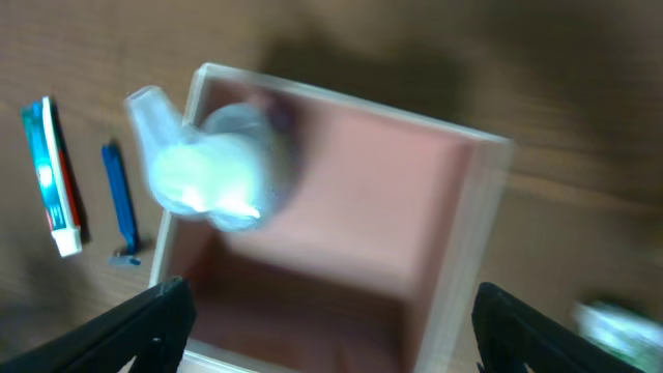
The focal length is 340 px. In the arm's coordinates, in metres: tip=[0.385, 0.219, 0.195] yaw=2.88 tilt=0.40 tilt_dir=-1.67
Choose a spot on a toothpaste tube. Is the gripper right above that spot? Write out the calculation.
Toothpaste tube: at (45, 140)
Where the gripper would land: (345, 215)
Offset right in the image ≈ -0.278 m
Offset up in the image ≈ 0.067 m
Image right, in the arm's axes = (cos(yaw), sin(yaw)) = (cos(2.88), sin(2.88)) = (-0.966, 0.259)
Image up, in the arm's axes = (-sin(yaw), cos(yaw)) = (-0.259, -0.966)
Move = offset right × image right + offset up × image up = -0.278 × (-0.966, 0.259) + 0.067 × (-0.259, -0.966) = (0.251, -0.137) m
New position = tip + move = (0.385, 0.219) + (0.251, -0.137) = (0.636, 0.082) m
Distance to move = √(0.251² + (-0.137)²) = 0.286 m
Lined up (within 0.02 m)? 0.286 ≥ 0.02, so no
